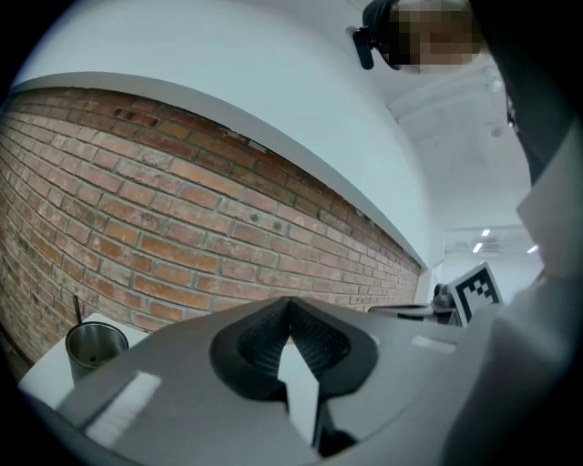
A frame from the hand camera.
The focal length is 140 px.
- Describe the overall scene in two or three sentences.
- A fisheye view shows a dark gripper over a grey surface, with a brick wall running behind it beneath a smooth white area. A metallic cup with something sticking out of it stands at the left, and a black-and-white patterned marker is at the right. Part of a person with a blurred-out face appears at the top right.
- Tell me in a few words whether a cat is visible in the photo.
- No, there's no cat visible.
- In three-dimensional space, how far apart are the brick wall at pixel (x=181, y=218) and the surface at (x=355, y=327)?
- Roughly 431 mm
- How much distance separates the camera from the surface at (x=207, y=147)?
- Roughly 352 mm
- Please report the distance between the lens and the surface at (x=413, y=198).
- Roughly 990 mm
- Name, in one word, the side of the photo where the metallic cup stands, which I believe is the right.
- Left
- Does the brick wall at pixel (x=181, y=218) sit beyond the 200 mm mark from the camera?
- Yep
